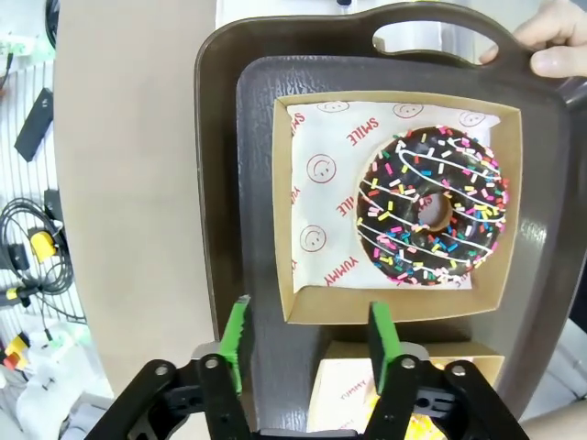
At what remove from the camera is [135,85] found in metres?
0.375

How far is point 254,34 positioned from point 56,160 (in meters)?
0.408

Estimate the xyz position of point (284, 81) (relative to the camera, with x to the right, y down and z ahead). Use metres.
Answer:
(-0.006, -0.091, 0.194)

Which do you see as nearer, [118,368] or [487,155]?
[487,155]

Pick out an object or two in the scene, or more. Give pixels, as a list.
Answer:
- sprinkled donut [431,206]

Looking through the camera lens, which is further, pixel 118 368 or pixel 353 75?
pixel 118 368

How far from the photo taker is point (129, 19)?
345mm

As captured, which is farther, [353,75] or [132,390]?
[353,75]

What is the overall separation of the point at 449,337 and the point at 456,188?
136 millimetres

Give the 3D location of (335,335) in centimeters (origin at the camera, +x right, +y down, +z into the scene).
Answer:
(3.1, 8.1, 24.1)

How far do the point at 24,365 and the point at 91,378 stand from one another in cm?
24.3

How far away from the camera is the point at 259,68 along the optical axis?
192 millimetres

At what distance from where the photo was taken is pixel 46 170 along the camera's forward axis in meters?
0.546

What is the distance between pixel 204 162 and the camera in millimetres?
177

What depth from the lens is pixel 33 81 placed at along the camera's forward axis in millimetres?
483

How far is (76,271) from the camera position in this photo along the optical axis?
17.87 inches

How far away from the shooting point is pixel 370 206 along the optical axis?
0.181 metres

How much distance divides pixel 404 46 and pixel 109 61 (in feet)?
1.256
